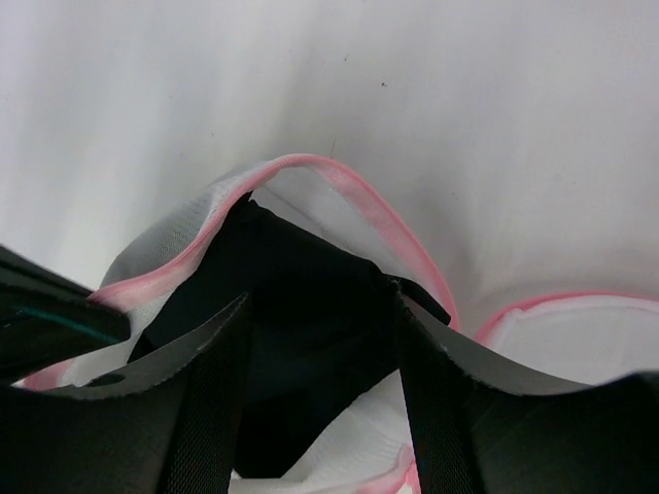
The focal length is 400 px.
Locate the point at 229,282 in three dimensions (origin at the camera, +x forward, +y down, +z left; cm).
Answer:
(18.5, 1.6, 4.5)

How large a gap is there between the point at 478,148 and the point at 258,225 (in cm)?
12.2

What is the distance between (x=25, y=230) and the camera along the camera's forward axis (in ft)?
1.05

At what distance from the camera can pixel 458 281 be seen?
0.21 metres

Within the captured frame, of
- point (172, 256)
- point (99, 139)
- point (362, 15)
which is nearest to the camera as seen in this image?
point (172, 256)

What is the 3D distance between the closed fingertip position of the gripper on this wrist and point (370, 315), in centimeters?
4.6

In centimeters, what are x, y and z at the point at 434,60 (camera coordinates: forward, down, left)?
(22.1, -10.4, -5.9)

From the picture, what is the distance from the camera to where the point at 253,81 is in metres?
0.26

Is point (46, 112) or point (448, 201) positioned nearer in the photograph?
point (448, 201)

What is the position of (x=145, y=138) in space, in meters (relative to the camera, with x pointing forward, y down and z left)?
(0.284, -0.078, 0.129)

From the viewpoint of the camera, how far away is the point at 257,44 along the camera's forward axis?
0.844 ft

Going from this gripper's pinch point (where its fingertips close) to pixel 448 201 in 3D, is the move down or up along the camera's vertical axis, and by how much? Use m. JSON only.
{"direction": "up", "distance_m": 0.046}

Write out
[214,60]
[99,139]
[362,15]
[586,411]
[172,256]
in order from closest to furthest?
1. [586,411]
2. [172,256]
3. [362,15]
4. [214,60]
5. [99,139]

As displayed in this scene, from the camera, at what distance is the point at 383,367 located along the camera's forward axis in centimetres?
19.9

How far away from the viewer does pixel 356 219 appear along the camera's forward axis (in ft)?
0.76

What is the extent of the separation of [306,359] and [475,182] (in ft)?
0.41

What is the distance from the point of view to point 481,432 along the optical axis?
6.7cm

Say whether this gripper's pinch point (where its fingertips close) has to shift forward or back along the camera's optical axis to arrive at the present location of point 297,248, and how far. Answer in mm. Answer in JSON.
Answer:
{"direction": "forward", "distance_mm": 42}

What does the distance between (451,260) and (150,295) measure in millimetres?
148

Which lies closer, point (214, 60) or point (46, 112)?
point (214, 60)

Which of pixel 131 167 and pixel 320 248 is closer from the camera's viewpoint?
pixel 320 248

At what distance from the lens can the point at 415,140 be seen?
0.22 m

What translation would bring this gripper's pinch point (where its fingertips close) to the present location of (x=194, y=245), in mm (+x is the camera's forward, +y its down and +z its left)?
(14, -22, 52)

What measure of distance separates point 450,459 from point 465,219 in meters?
0.15

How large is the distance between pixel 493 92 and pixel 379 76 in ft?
0.21

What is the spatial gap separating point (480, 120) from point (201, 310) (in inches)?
6.73

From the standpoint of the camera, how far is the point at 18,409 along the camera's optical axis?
0.04 meters
